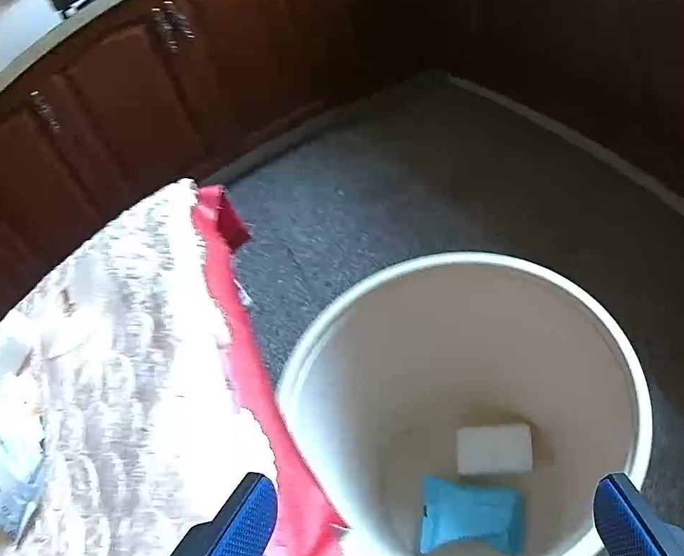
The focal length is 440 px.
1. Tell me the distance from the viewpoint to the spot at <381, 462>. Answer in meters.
About 0.46 m
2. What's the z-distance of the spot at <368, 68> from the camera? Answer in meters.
About 1.42 m
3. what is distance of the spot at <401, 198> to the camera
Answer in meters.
About 1.15 m
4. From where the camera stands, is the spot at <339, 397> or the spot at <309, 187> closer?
The spot at <339, 397>
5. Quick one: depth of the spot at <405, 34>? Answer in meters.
About 1.38 m
